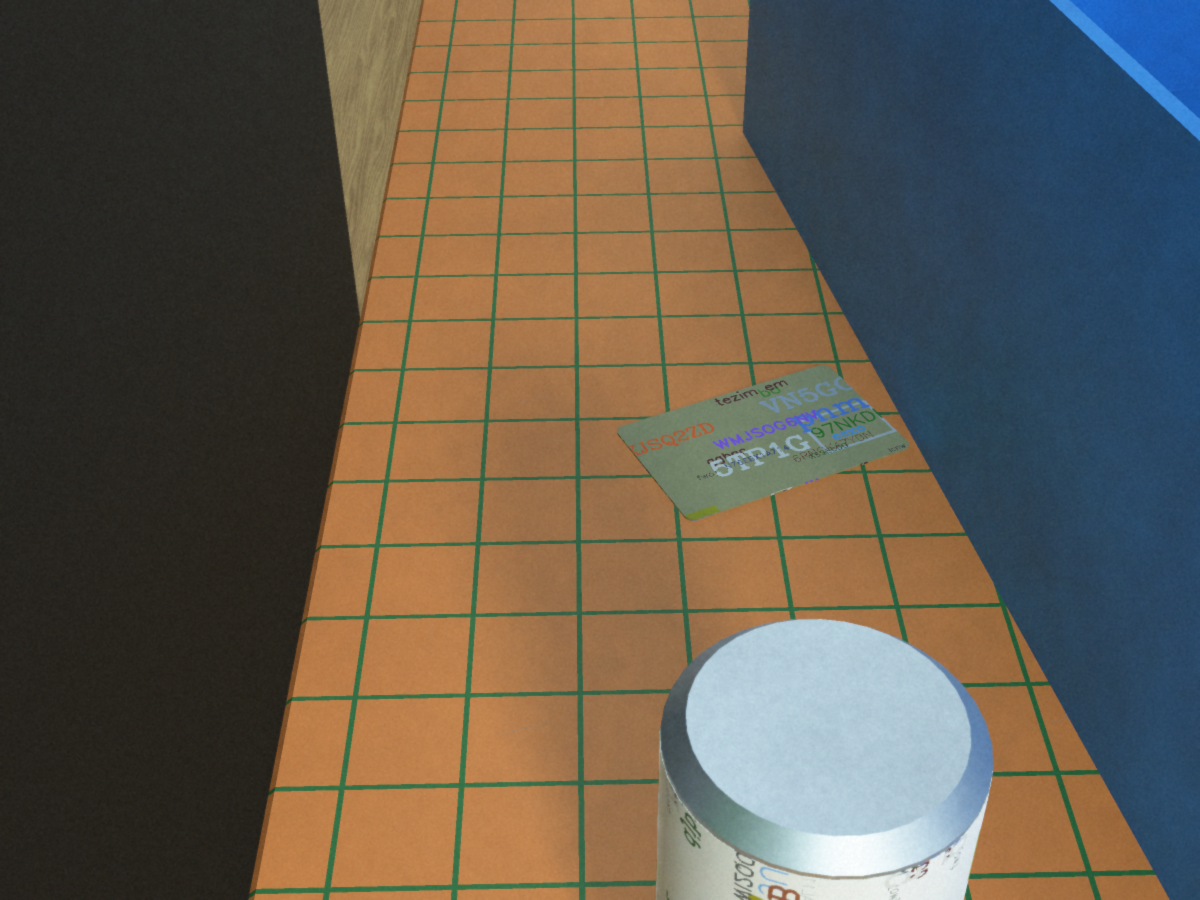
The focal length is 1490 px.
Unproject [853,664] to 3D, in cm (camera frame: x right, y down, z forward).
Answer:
(4.2, 3.5, 24.7)

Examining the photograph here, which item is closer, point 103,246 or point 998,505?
point 998,505

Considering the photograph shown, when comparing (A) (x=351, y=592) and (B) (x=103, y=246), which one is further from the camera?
(B) (x=103, y=246)

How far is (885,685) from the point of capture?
0.24 m

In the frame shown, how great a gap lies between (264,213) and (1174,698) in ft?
2.97

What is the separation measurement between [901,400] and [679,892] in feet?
0.98

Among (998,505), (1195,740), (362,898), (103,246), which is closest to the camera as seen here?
(1195,740)

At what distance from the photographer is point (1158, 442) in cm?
34.5

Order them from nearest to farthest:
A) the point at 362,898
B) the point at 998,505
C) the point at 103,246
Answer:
the point at 362,898 < the point at 998,505 < the point at 103,246

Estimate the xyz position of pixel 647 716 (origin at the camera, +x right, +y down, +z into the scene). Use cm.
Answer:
(1.3, 7.4, 41.4)

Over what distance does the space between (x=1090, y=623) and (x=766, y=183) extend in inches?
12.19

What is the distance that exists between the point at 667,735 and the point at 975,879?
0.549 ft

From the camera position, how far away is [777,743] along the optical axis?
23.4 cm

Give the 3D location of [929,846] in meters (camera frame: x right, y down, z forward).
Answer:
(0.049, 0.059, 0.222)

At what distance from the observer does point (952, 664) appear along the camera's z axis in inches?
16.85

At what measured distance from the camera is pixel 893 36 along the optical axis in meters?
0.48

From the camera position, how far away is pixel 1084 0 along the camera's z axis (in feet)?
2.20

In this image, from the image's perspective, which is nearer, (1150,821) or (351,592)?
(1150,821)

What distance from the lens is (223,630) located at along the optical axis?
98.2 cm

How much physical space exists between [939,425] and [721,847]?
281mm

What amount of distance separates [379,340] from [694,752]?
0.35 m

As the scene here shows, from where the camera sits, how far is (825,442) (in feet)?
1.66

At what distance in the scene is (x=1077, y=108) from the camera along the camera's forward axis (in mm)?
365
